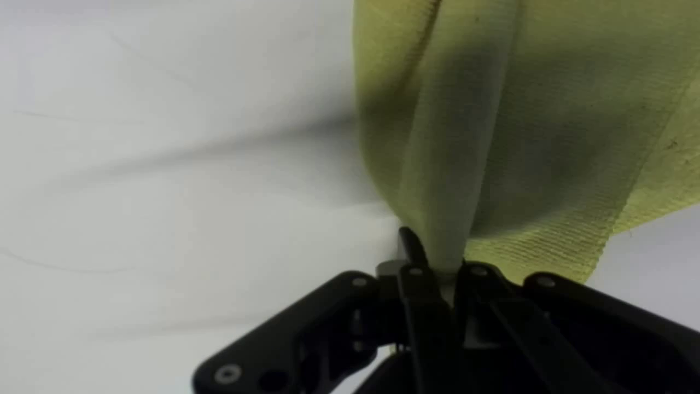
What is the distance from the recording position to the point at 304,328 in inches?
3.89

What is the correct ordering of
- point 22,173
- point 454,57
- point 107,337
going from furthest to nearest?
point 107,337, point 22,173, point 454,57

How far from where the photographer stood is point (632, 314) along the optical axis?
0.343 ft

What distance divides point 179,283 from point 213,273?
2.1cm

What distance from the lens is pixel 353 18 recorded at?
0.484ft

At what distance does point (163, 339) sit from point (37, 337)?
80 millimetres

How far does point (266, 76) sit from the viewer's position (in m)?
0.16

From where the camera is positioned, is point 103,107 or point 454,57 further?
point 103,107

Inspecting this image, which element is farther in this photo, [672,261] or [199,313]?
[199,313]

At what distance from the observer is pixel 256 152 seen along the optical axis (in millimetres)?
173

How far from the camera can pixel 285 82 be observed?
0.16m

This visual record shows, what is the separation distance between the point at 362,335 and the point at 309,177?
0.256ft

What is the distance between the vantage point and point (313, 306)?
0.11 metres

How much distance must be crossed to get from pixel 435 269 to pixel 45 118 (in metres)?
0.18

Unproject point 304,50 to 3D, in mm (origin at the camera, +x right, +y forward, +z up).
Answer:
(-18, 153, 57)

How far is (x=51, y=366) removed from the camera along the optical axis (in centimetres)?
24.8

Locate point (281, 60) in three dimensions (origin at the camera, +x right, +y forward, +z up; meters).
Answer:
(-0.027, 0.155, 0.054)

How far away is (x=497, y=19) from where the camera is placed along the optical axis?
0.460 ft

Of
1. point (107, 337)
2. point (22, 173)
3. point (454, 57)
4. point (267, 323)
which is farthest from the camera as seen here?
point (107, 337)

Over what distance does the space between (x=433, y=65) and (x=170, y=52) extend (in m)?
0.10

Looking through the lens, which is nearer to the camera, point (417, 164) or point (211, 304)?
point (417, 164)

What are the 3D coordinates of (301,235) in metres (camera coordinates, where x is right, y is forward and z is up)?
(-0.024, 0.190, -0.017)

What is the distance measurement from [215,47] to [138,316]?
155 millimetres
